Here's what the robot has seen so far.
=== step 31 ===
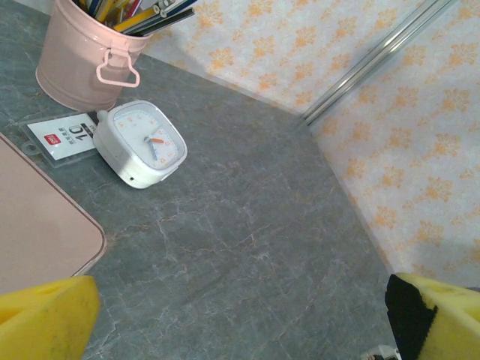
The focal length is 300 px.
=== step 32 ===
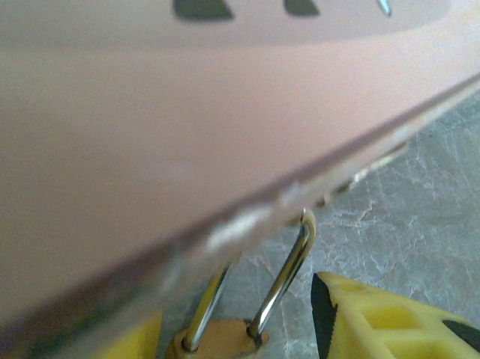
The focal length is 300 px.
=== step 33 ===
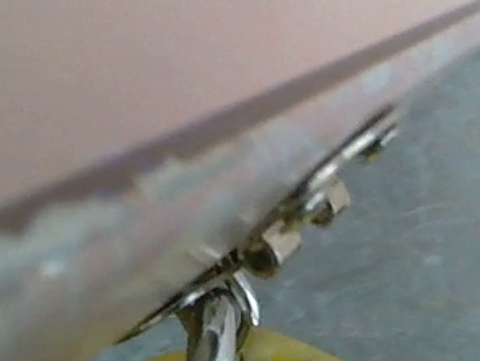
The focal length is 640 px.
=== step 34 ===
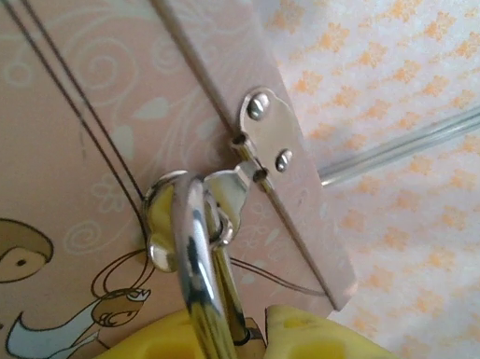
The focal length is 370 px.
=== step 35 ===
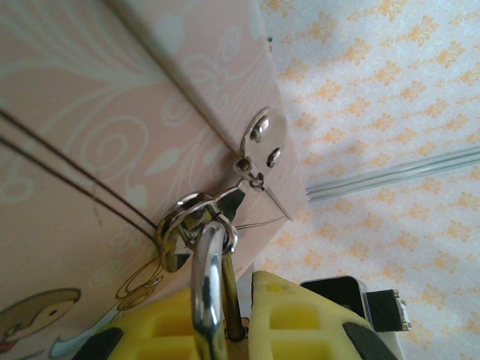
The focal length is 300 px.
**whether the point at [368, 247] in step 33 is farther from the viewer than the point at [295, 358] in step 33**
Yes.

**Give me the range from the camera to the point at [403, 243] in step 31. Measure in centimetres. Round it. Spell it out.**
Sixty-five centimetres.

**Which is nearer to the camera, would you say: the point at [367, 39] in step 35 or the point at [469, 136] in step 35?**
The point at [367, 39] in step 35.

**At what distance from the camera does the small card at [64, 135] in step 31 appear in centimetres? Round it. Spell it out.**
Thirty centimetres.

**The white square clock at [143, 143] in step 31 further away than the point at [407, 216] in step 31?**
No.

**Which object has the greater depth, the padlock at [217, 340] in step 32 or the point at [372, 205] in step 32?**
The point at [372, 205] in step 32.

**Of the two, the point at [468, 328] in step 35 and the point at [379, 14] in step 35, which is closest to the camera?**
The point at [379, 14] in step 35.

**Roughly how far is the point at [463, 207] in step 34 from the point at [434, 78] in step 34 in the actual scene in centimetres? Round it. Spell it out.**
Twenty-seven centimetres.

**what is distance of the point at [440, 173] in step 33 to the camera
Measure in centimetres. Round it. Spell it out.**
Forty-five centimetres.

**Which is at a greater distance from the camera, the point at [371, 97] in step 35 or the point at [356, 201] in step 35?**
The point at [356, 201] in step 35.

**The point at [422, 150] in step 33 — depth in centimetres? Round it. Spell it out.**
Forty-four centimetres.

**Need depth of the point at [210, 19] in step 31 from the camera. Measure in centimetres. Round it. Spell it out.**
Fifty-two centimetres.

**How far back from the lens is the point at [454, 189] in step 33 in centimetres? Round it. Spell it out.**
Forty-seven centimetres.

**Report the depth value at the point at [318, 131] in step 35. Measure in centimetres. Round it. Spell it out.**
Seventy-four centimetres.

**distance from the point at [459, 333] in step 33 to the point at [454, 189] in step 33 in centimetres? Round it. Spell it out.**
Eleven centimetres.

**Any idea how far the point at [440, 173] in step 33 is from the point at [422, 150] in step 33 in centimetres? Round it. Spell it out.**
Three centimetres.

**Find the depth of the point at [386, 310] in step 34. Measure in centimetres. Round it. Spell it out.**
Seventy centimetres.

